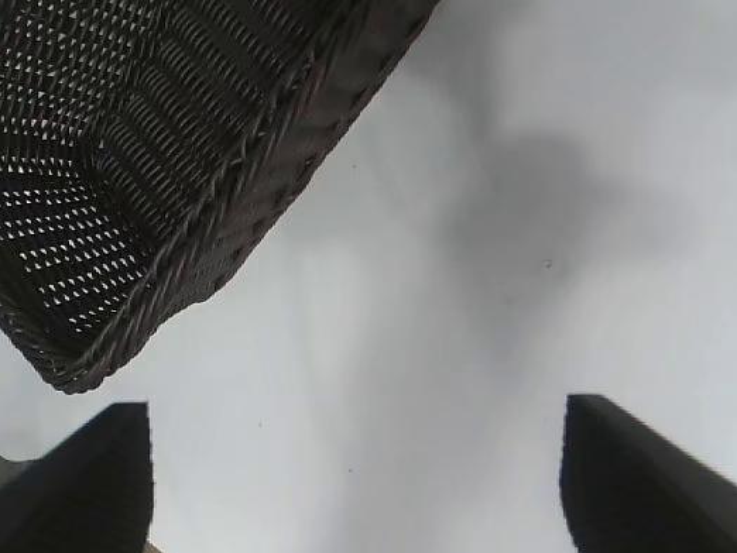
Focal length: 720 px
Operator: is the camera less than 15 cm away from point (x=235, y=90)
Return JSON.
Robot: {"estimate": false}
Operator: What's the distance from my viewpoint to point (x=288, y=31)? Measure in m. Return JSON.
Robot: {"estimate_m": 0.357}
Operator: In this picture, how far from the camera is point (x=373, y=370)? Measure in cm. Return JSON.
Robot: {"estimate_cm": 33.0}
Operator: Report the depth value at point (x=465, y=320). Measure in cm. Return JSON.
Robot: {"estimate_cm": 31.4}
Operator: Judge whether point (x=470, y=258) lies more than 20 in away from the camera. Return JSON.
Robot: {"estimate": false}
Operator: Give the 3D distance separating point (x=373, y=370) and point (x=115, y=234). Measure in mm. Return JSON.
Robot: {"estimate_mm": 160}
